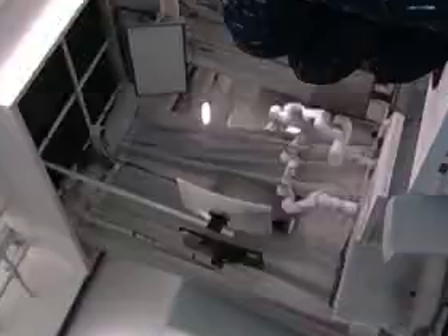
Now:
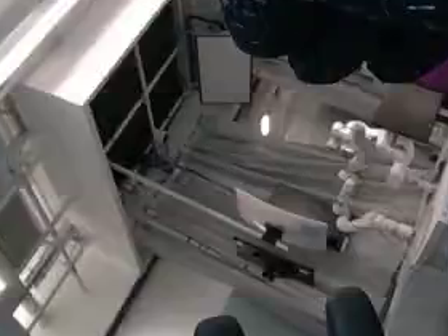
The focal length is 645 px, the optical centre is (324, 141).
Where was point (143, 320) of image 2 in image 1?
[93, 319]
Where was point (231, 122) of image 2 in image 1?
[169, 112]
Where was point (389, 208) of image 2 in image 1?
[333, 187]
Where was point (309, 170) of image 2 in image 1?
[251, 155]
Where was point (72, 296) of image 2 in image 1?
[18, 301]
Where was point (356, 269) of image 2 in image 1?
[304, 249]
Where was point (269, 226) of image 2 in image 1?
[214, 214]
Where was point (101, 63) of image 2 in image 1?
[26, 62]
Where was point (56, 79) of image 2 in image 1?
out of view
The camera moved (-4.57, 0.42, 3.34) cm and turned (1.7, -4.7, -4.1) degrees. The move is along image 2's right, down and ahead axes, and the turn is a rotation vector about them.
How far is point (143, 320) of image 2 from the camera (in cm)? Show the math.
In image 1: (93, 319)
Lens distortion: small
Without the rotation = (93, 319) rotated by (-1.7, 4.7, 4.1) degrees = (137, 320)
Disparity in x = 137 − 143 = -6 px, too small to triangulate
Depth ≈ 430.3 cm
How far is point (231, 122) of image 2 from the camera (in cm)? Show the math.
In image 1: (169, 112)
Lens distortion: small
Without the rotation = (169, 112) rotated by (-1.7, 4.7, 4.1) degrees = (226, 123)
Disparity in x = 226 − 231 = -5 px, too small to triangulate
Depth ≈ 495.6 cm
